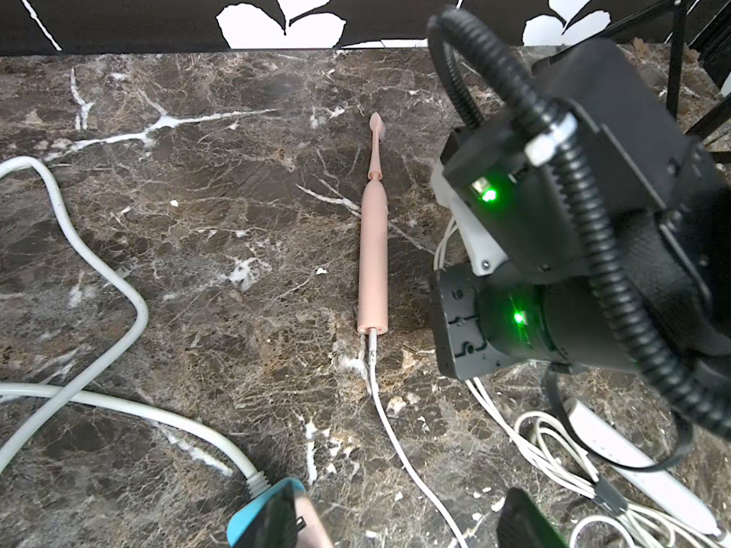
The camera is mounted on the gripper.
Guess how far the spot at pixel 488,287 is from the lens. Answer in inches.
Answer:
8.9
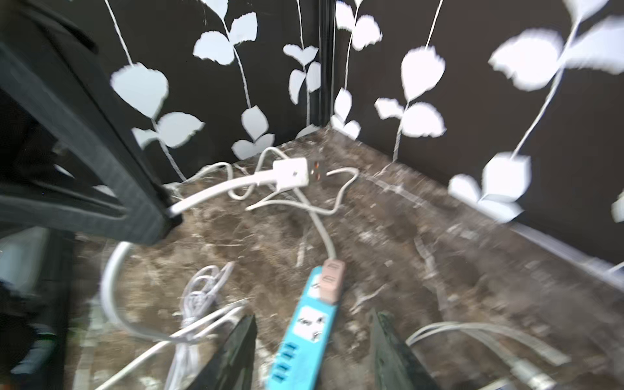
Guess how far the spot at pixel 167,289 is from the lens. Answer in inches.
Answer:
14.0
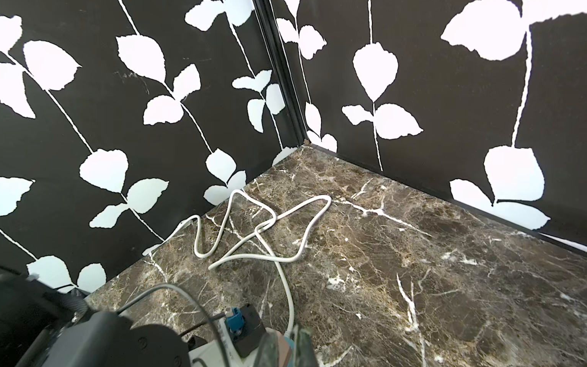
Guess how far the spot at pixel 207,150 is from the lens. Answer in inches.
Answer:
27.0
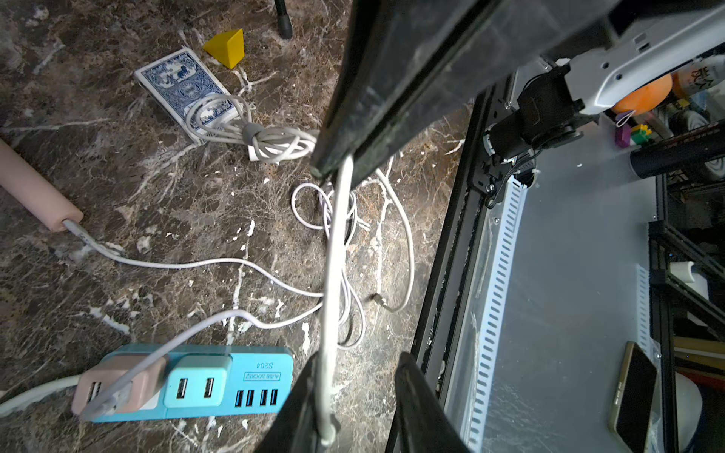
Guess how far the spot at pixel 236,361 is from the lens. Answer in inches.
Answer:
9.4
